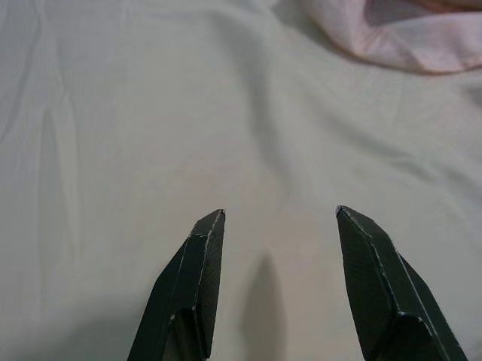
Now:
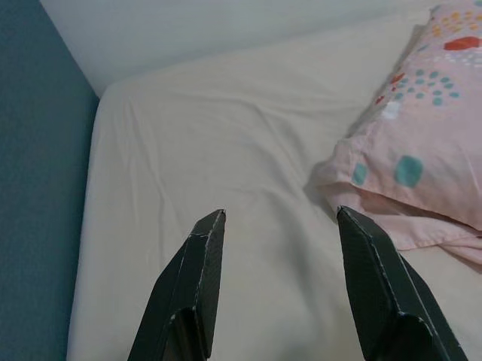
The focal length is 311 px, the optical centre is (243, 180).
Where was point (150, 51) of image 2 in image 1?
out of view
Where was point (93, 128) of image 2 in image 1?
out of view
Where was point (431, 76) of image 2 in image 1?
out of view
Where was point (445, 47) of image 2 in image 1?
out of view
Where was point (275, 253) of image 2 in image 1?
[212, 87]
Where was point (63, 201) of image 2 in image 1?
out of view
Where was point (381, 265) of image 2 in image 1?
on the gripper
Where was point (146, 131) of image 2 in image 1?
out of view
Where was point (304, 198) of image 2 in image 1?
[270, 17]
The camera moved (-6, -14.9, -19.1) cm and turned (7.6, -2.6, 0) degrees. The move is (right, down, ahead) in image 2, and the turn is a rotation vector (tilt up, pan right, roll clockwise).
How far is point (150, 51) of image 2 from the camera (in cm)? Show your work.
In image 1: out of view, so can't triangulate
Depth by eye ~ 83.8 cm
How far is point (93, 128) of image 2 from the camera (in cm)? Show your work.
In image 1: out of view, so can't triangulate
Depth by eye ~ 75.1 cm
